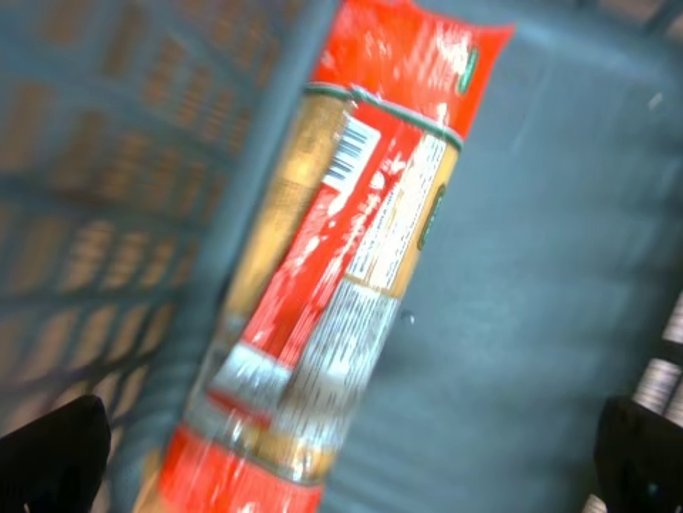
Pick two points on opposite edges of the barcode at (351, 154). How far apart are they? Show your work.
Real size: about 3.3 cm
Opposite edges: (335, 187), (366, 124)
Size in the image = sqrt((366 - 335)^2 + (187 - 124)^2) = 70 px
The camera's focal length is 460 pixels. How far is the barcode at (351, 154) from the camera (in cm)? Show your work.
Depth = focal length * real size / size in the image = 460 * 3.3 / 70 = 21.7 cm
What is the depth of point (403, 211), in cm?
21.9
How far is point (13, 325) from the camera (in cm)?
14.8
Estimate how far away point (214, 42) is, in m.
0.181
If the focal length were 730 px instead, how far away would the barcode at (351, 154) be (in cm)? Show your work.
Depth = focal length * real size / size in the image = 730 * 3.3 / 70 = 34.4 cm
